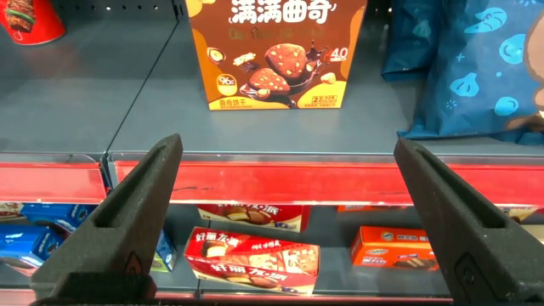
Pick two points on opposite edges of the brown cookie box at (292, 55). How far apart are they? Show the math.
True size ≈ 12.7 cm
Endpoints: (197, 55), (353, 55)
Size in the image = 353 − 197 = 156 px
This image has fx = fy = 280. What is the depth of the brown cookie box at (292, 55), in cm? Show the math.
Distance = focal length × true size / size in the image = 280 × 12.7 / 156 = 22.8 cm
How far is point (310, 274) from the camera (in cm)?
47.5
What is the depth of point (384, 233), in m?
0.526
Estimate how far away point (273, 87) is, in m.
0.252
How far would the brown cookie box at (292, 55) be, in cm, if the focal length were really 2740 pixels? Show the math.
Distance = focal length × true size / size in the image = 2740 × 12.7 / 156 = 223.1 cm
